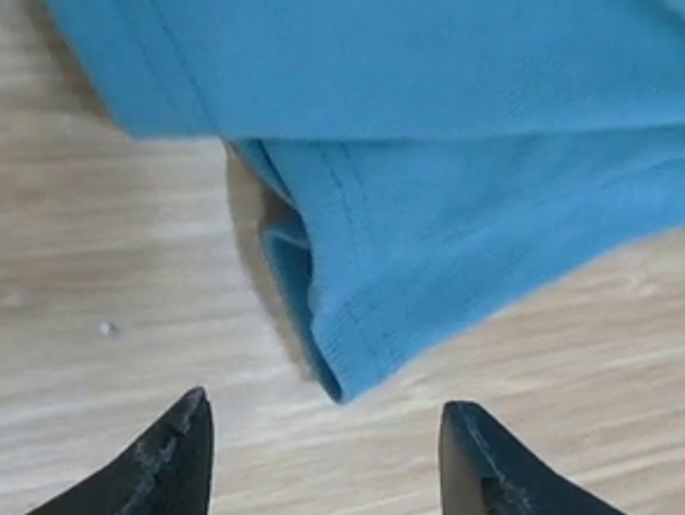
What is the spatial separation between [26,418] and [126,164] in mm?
57

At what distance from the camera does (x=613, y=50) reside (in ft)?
0.709

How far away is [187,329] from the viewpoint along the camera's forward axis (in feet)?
0.667

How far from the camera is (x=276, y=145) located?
0.189 meters

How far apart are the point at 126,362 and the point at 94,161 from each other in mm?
44

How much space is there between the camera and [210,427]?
0.141 m

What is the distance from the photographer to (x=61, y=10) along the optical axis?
15.6 cm

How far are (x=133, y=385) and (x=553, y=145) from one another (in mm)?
116

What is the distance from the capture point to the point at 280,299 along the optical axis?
21.2 centimetres

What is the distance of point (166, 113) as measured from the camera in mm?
171

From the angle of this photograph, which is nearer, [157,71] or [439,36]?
[157,71]

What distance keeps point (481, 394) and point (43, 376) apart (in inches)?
4.49

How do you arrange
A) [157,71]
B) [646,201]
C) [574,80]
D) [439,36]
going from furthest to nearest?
[646,201] → [574,80] → [439,36] → [157,71]

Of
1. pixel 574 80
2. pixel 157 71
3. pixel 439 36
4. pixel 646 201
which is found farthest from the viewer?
pixel 646 201

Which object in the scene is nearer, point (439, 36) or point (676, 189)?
point (439, 36)

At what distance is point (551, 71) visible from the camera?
21.1cm

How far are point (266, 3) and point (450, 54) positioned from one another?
45 millimetres

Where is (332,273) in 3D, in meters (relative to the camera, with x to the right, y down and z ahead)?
(-0.002, 0.004, 0.200)

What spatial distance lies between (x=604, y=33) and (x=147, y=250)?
115 mm

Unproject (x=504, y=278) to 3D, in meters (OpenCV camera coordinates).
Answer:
(0.042, 0.006, 0.237)

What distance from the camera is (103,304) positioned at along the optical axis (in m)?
0.194

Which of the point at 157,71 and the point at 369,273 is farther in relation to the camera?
the point at 369,273

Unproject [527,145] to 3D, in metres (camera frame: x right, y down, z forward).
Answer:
(0.045, -0.027, 0.224)
